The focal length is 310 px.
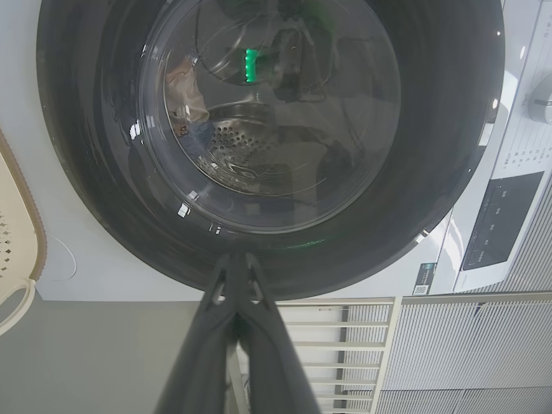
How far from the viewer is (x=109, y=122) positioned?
13.30 inches

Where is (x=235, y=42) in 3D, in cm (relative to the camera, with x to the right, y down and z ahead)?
(-4.7, -18.9, 36.6)

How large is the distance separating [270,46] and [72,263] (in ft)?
1.478

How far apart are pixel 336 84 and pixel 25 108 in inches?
15.08

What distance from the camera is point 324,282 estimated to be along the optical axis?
417 mm

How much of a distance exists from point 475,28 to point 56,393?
87.5 centimetres

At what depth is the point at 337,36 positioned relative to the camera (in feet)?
1.170

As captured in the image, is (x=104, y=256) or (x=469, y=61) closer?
(x=469, y=61)

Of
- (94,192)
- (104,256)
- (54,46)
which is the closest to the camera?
(54,46)

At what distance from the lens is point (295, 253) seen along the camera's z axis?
42.0 cm

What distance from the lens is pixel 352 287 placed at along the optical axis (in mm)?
504

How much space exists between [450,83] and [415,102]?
0.116 ft

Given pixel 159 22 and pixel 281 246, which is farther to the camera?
pixel 281 246

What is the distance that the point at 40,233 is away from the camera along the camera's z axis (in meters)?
0.407

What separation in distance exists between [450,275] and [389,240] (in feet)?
0.600

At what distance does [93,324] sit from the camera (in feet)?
2.312

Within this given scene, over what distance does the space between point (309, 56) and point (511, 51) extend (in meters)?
0.226

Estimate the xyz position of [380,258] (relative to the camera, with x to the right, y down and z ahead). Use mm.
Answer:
(136, 68, 413)

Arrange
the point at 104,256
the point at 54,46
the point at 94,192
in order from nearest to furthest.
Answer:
the point at 54,46 → the point at 94,192 → the point at 104,256

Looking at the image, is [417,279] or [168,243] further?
[417,279]

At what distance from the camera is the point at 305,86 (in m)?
0.383

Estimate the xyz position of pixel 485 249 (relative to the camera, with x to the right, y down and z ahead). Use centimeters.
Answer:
(32.3, 6.7, 49.7)

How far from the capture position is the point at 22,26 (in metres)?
0.321
